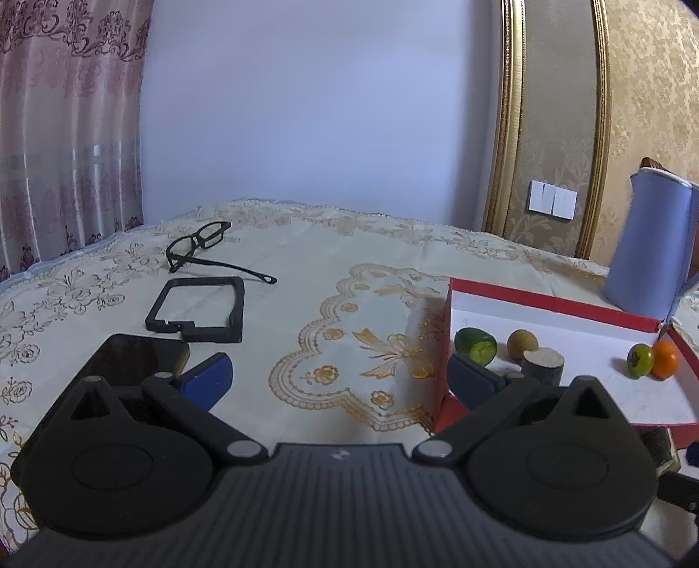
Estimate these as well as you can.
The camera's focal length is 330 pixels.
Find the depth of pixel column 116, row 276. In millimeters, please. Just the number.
337
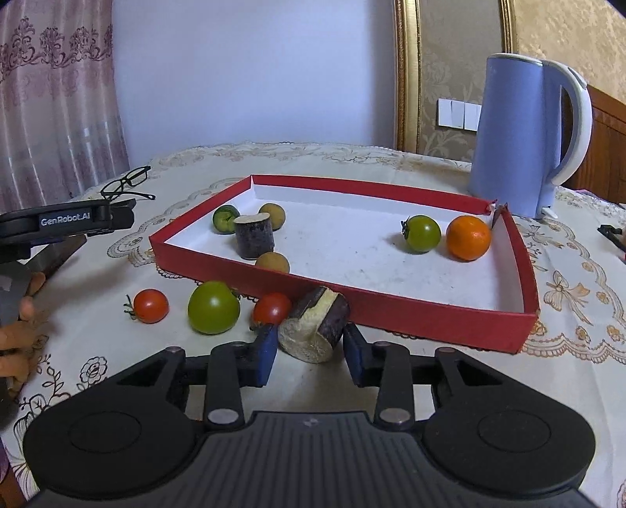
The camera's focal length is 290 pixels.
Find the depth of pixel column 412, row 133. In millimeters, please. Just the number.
804
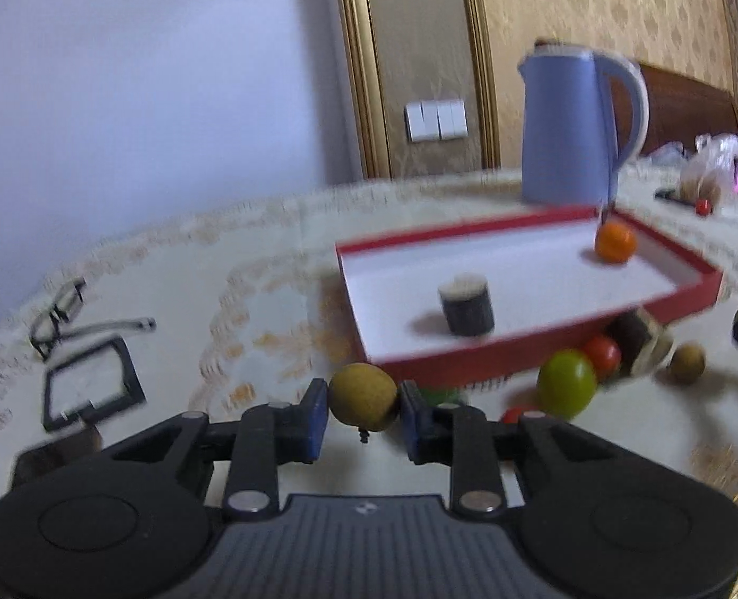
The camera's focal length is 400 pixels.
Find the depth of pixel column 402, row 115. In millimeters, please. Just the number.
916
